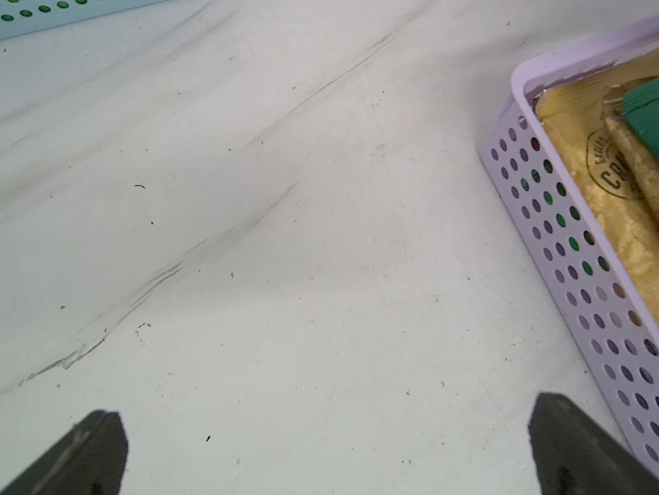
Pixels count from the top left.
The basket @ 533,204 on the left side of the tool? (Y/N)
N.
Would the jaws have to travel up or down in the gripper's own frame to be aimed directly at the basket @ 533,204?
Down.
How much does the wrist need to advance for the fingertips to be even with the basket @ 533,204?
About 172 mm.
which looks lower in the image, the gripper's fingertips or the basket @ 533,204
The gripper's fingertips.
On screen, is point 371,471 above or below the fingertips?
Below.
